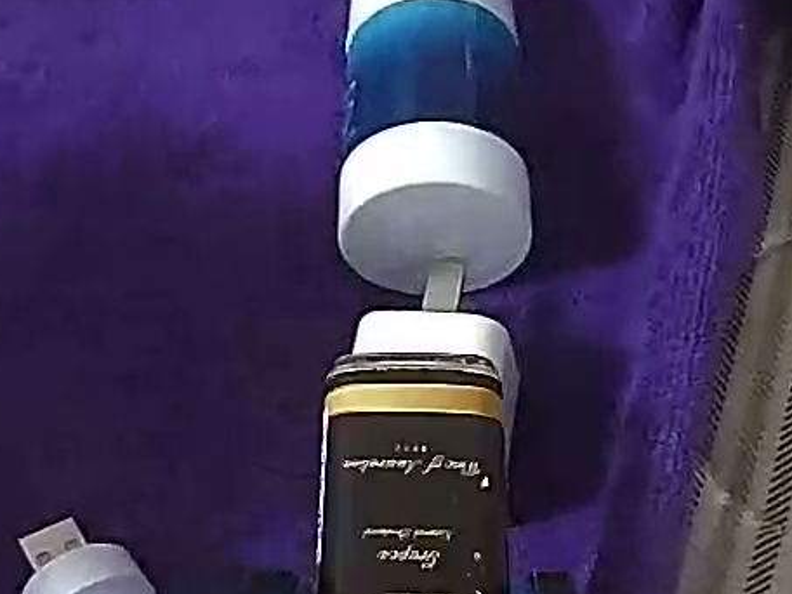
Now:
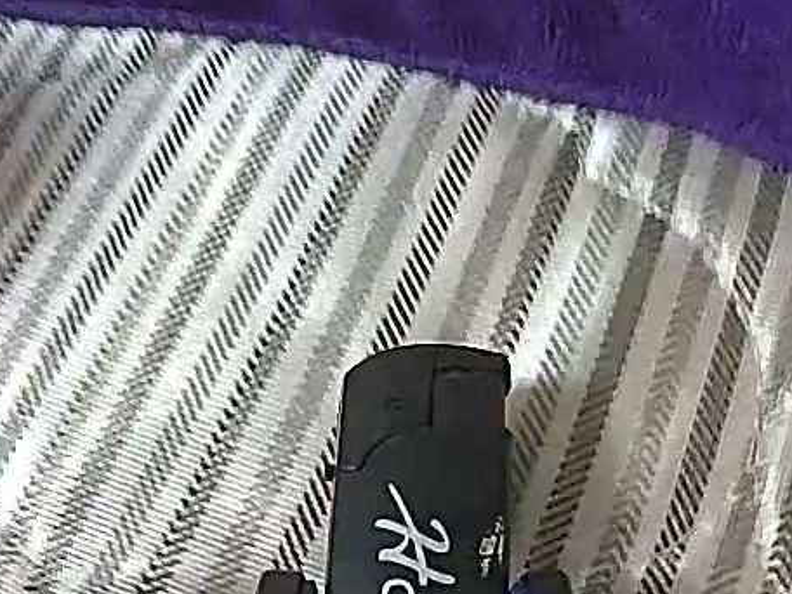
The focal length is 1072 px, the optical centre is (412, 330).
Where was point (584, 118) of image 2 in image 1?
out of view
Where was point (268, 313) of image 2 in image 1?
out of view
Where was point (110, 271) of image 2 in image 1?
out of view
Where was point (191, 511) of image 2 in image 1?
out of view
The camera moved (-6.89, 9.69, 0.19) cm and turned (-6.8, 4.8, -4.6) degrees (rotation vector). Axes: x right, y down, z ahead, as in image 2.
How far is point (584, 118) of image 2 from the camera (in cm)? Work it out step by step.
Same point in image 1: out of view, so can't triangulate
Estimated depth ≈ 16.9 cm
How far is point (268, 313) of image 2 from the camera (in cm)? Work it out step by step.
Same point in image 1: out of view, so can't triangulate
Estimated depth ≈ 15.9 cm
